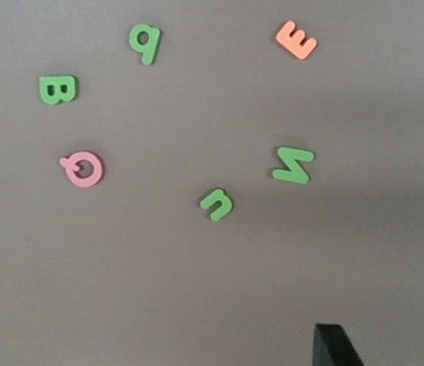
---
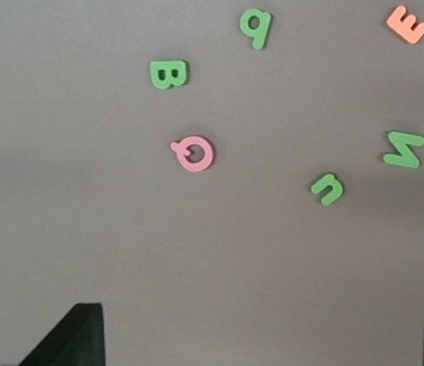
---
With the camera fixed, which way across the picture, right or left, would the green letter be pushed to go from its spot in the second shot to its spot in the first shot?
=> left
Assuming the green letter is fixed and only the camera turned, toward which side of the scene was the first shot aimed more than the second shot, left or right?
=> right
